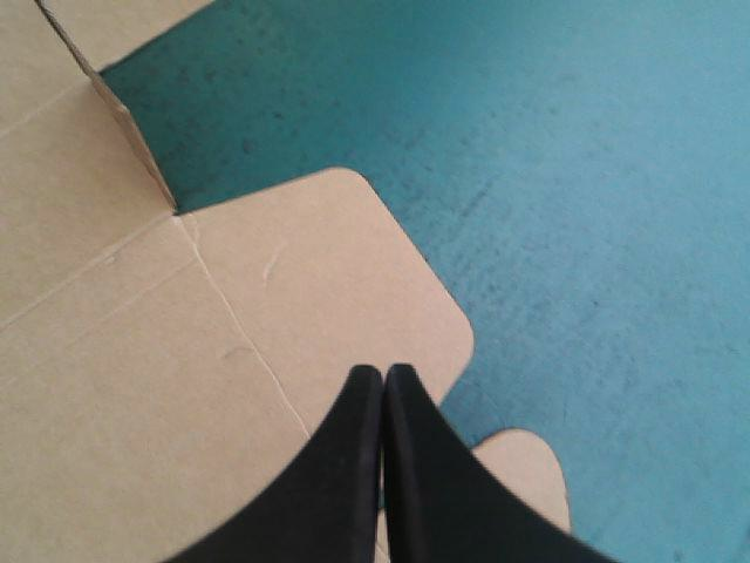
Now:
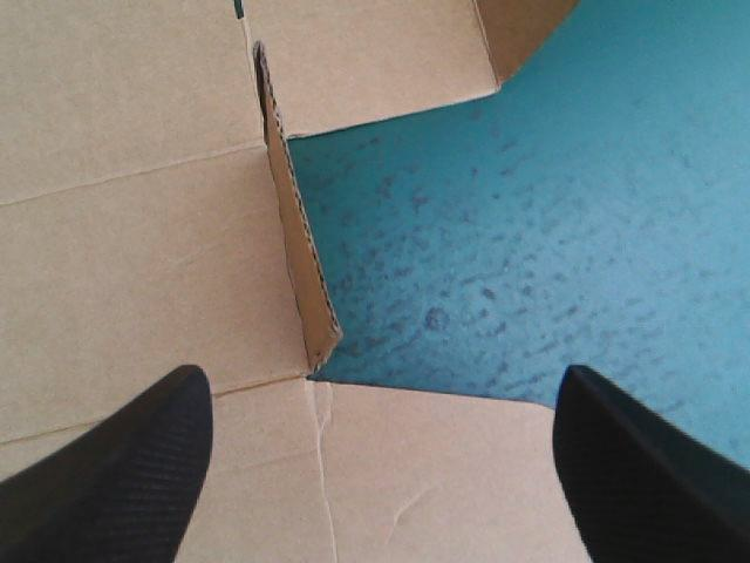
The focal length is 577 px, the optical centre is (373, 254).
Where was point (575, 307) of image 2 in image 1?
[338, 102]
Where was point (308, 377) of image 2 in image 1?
[175, 214]
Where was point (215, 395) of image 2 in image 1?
[115, 252]
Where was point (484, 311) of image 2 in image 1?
[279, 127]
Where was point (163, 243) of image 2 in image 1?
[41, 170]
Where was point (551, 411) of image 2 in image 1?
[344, 171]
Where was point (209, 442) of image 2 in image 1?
on the gripper
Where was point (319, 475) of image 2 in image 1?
[205, 272]
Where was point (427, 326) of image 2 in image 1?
[244, 152]
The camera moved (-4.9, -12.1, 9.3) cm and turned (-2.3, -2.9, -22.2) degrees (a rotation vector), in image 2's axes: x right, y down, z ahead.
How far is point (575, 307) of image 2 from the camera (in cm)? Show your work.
In image 1: (338, 102)
Lens distortion: small
With the camera's turn undone = (338, 102) rotated by (2.3, 2.9, 22.2) degrees = (431, 81)
Shift in y = 81 - 307 = -226 px
Pixels from centre = 81 - 254 = -173 px
Depth = (focal length * move down - pixels from centre * move ahead) / shift = (577 * (-12.1) - (-173) * 9.3) / (-226) = (-6981.7 - (-1608.9)) / (-226) = -5372.8 / (-226) = 23.8 cm
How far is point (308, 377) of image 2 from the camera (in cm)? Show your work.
In image 1: (175, 214)
Lens distortion: small
With the camera's turn undone = (175, 214) rotated by (2.3, 2.9, 22.2) degrees = (239, 126)
Shift in y = 126 - 377 = -251 px
Pixels from centre = 126 - 254 = -128 px
Depth = (focal length * move down - pixels from centre * move ahead) / shift = (577 * (-12.1) - (-128) * 9.3) / (-251) = (-6981.7 - (-1190.4)) / (-251) = -5791.3 / (-251) = 23.1 cm
